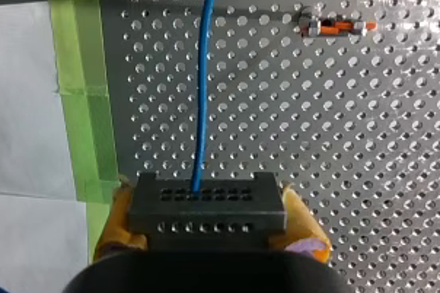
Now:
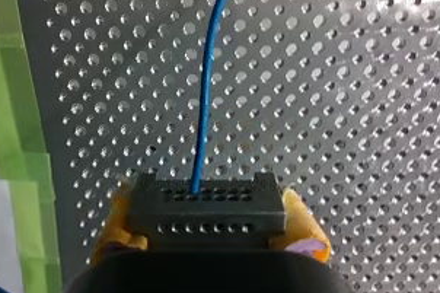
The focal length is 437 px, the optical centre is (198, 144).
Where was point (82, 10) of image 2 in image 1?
[157, 70]
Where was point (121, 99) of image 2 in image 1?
[183, 140]
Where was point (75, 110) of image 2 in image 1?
[145, 147]
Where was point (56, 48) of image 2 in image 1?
[133, 98]
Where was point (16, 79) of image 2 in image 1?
[99, 121]
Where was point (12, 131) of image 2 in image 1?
[92, 163]
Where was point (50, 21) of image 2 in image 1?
[130, 77]
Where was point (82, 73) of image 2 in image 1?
[153, 118]
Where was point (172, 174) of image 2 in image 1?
hidden
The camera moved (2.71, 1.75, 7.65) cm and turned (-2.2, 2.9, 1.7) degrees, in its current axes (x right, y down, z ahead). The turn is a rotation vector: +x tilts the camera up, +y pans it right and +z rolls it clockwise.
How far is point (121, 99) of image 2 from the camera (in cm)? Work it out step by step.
Same point in image 1: (183, 140)
Lens distortion: small
With the camera's turn undone = (183, 140) rotated by (2.2, -2.9, -1.7) degrees = (160, 124)
Disparity in x = 160 − 121 = 39 px
Pixels from centre = 160 − 198 = -38 px
Depth = (focal length × move right − pixels from centre × move ahead) ÷ disparity = (437 × 2.71 − (-38) × 7.65) ÷ 39 = (1184.27 − (-290.7)) ÷ 39 = 1474.97 ÷ 39 = 37.8 cm
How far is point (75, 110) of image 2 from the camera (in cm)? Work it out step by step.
Same point in image 1: (145, 147)
Lens distortion: small
With the camera's turn undone = (145, 147) rotated by (2.2, -2.9, -1.7) degrees = (122, 132)
Disparity in x = 122 − 75 = 47 px
Pixels from centre = 122 − 198 = -76 px
Depth = (focal length × move right − pixels from centre × move ahead) ÷ disparity = (437 × 2.71 − (-76) × 7.65) ÷ 47 = (1184.27 − (-581.4)) ÷ 47 = 1765.67 ÷ 47 = 37.6 cm
